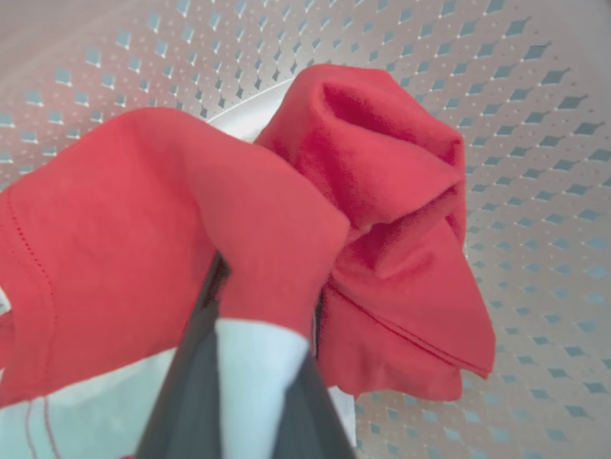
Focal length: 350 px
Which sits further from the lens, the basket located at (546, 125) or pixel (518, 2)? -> the basket located at (546, 125)
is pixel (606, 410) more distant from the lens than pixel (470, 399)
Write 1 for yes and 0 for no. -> 0
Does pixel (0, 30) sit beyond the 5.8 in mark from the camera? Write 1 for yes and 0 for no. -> 0
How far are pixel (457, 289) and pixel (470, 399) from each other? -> 2.4 in
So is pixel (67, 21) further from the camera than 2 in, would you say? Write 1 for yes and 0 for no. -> 1
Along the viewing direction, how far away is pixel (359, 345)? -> 5.7 in
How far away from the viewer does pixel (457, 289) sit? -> 5.8 in
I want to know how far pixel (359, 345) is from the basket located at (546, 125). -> 4.8 in
